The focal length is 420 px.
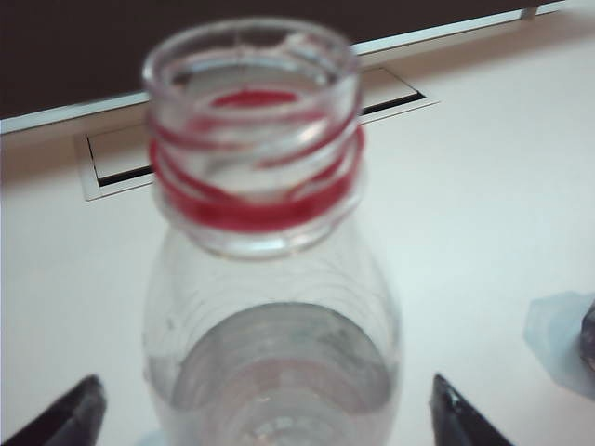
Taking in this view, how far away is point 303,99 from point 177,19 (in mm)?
158

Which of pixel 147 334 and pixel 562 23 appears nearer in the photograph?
pixel 147 334

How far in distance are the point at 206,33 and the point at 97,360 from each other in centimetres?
35.8

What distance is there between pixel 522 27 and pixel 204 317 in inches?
26.19

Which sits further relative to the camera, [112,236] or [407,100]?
[407,100]

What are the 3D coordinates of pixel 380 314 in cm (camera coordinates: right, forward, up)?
(5.1, 28.7, -6.1)

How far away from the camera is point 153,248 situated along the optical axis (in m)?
0.333

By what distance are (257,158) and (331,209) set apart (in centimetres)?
10.2

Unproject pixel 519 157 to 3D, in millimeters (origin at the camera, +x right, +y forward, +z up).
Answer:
(209, 415, 65)

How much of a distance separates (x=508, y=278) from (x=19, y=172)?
44.0cm

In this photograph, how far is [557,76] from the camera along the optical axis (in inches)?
21.26

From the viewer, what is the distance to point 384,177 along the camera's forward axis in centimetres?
39.4

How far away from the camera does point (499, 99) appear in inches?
19.55

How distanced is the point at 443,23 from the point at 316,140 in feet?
1.050

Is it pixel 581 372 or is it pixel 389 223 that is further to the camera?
pixel 389 223

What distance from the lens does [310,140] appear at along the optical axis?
439 mm

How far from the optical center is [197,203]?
0.370 m

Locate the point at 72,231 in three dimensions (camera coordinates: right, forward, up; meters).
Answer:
(-0.191, 0.346, -0.006)

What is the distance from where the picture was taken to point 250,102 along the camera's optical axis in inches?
19.46

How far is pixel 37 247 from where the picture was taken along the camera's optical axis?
33.5cm

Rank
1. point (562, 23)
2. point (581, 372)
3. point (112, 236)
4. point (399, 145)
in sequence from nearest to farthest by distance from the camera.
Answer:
point (581, 372), point (112, 236), point (399, 145), point (562, 23)

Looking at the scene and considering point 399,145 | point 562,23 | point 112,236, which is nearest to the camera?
point 112,236

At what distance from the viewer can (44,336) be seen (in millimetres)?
278
